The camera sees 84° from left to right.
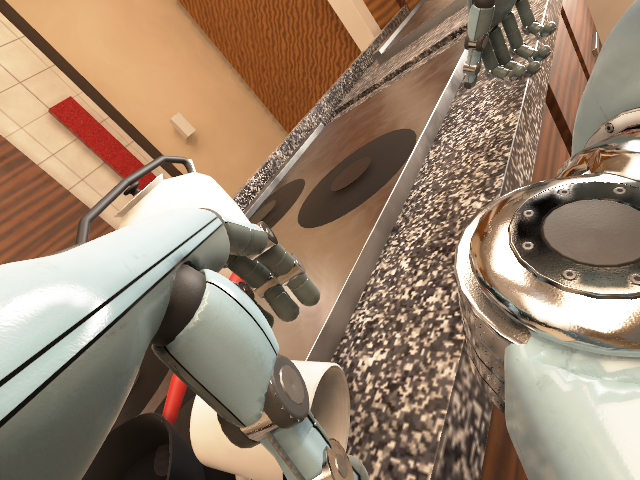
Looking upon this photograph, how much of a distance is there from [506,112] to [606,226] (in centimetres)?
44.8

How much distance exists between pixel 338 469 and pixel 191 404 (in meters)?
0.35

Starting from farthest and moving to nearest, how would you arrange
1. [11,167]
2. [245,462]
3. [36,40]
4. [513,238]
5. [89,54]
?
[89,54]
[36,40]
[11,167]
[245,462]
[513,238]

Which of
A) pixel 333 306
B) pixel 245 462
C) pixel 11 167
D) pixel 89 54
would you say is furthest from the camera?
pixel 89 54

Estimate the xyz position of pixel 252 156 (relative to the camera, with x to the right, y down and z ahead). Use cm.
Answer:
(-46.2, -57.1, 243.7)

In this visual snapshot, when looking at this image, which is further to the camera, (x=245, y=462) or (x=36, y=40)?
(x=36, y=40)

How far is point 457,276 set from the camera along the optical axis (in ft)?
0.49

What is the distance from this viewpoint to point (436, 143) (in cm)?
58.3

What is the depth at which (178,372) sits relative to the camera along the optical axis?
103mm

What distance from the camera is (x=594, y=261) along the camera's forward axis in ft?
0.39

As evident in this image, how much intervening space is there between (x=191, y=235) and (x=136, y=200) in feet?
1.63

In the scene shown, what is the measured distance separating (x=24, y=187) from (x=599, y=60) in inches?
74.30

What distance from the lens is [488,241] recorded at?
0.474ft

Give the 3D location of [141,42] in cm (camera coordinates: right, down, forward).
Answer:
(-103.8, -114.8, 207.1)

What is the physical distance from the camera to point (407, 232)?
44.9 centimetres

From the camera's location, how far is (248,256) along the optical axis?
0.21m

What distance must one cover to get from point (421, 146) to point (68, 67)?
191.8 centimetres

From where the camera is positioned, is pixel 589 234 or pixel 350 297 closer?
pixel 589 234

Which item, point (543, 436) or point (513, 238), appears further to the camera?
point (513, 238)

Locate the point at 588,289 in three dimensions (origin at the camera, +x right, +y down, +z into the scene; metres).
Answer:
(0.085, 0.016, 0.113)

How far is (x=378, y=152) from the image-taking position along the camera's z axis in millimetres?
647

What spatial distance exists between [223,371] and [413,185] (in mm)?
474

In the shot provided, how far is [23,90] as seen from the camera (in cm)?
156.8
